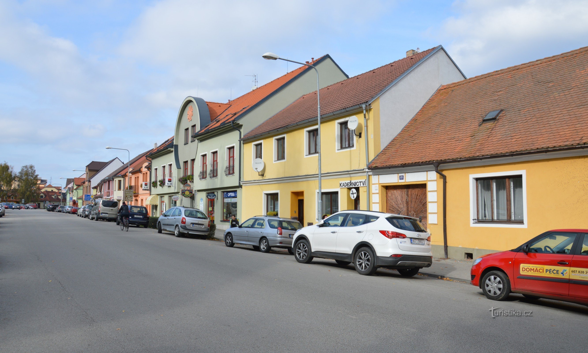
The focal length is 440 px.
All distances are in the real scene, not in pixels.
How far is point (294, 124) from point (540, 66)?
438 inches

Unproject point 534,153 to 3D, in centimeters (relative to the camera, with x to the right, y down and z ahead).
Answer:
(700, -68, 1277)

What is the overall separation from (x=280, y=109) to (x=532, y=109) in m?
17.0

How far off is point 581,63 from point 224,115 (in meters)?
24.5

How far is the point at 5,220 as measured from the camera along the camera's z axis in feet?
129

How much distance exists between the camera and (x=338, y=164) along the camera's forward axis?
65.3 ft

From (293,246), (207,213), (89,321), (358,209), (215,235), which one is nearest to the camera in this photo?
(89,321)

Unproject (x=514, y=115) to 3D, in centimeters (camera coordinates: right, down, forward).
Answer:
(754, -210, 1504)

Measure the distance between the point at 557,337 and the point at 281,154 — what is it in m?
19.4

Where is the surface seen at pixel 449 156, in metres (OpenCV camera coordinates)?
(5.37, -0.70, 15.14)

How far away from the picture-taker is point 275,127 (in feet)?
81.8

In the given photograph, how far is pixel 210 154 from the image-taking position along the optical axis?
32.8 metres

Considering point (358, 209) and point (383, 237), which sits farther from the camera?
point (358, 209)

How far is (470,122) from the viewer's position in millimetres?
16375

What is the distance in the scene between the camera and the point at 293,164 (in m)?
23.1

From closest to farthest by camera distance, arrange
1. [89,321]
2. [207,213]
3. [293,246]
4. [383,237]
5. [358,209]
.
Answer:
[89,321] → [383,237] → [293,246] → [358,209] → [207,213]

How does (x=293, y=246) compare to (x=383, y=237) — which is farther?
(x=293, y=246)

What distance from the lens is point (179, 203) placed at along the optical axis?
3872cm

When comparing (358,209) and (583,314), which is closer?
(583,314)

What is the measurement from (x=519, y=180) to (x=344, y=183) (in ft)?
24.4

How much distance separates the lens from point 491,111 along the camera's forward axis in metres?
16.0

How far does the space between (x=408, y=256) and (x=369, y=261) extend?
1.02 metres

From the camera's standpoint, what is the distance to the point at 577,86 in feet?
47.3
